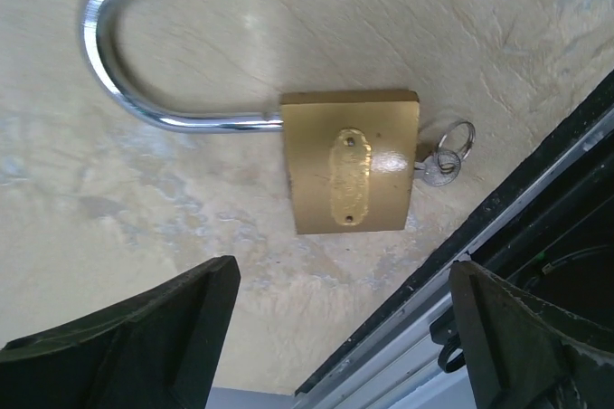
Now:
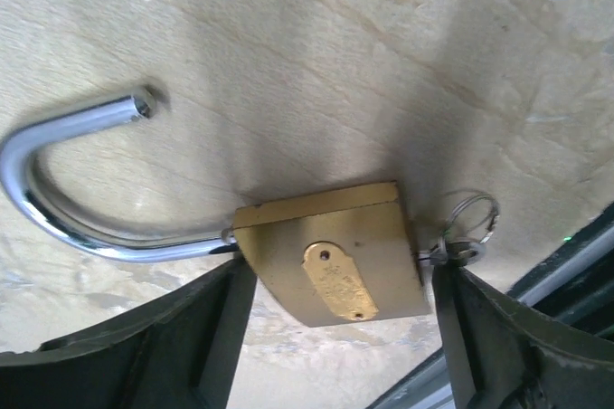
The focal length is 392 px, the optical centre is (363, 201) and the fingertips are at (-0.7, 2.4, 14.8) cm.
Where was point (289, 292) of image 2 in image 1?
[305, 180]
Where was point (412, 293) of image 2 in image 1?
[402, 194]
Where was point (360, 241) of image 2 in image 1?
[381, 132]
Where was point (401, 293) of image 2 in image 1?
[394, 192]
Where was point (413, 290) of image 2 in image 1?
[404, 191]
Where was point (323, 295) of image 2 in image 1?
[332, 186]
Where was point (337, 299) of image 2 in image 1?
[341, 193]
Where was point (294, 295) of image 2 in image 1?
[308, 184]
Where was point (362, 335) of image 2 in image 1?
[334, 268]
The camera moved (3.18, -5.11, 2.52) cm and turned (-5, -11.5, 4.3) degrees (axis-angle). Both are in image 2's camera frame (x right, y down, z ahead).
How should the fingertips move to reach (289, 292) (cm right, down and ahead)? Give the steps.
In image 1: (305, 180)
Lens distortion: small
Corrected for the turn = (305, 180) rotated by (5, 11.5, -4.3) degrees = (381, 147)
Disparity in y = 147 - 292 = -145 px
Pixels from centre = 147 - 201 = -54 px
Depth = (focal length × move down - pixels from centre × move ahead) / disparity = (392 × (-5.11) - (-54) × 2.52) / (-145) = (-2003.12 - (-136.08)) / (-145) = -1867.04 / (-145) = 12.9 cm
Right of the camera = (x - centre x) × depth / focal length = (289 - 363) × 12.9 / 392 = -2.4 cm
Down from the camera = (y - centre y) × depth / focal length = (292 - 201) × 12.9 / 392 = 3.0 cm
Offset = (right, down, depth) - fingertips = (-2.4, 3.0, 12.9) - (-0.7, 2.4, 14.8) = (-1.7, 0.6, -1.9) cm
If I closed now, would that point be between the fingertips? maybe
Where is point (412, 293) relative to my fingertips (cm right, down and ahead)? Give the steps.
In image 1: (402, 194)
Lens distortion: small
Corrected for the turn = (402, 194) rotated by (5, 11.5, -4.3) degrees = (483, 152)
Disparity in y = 152 - 293 = -141 px
Pixels from centre = 152 - 201 = -49 px
Depth = (focal length × move down - pixels from centre × move ahead) / disparity = (392 × (-5.11) - (-49) × 2.52) / (-141) = (-2003.12 - (-123.48)) / (-141) = -1879.64 / (-141) = 13.3 cm
Right of the camera = (x - centre x) × depth / focal length = (412 - 363) × 13.3 / 392 = 1.7 cm
Down from the camera = (y - centre y) × depth / focal length = (293 - 201) × 13.3 / 392 = 3.1 cm
Offset = (right, down, depth) - fingertips = (1.7, 3.1, 13.3) - (-0.7, 2.4, 14.8) = (2.4, 0.7, -1.5) cm
If I closed now, would that point be between the fingertips? maybe
